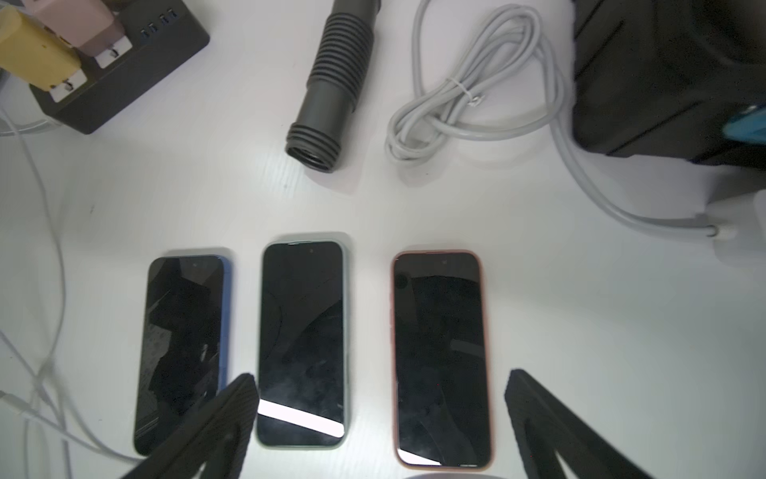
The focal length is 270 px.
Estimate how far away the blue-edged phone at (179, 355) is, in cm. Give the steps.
True size ≈ 7.3 cm
Opposite edges: (141, 352), (227, 359)
Size in the image = √((227 − 141)² + (359 − 352)²) = 86 px
Distance = focal length × true size ÷ size in the image = 270 × 7.3 ÷ 86 = 22.9 cm
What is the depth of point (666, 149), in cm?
22.5
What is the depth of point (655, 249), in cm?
22.4
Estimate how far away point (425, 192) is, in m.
0.244
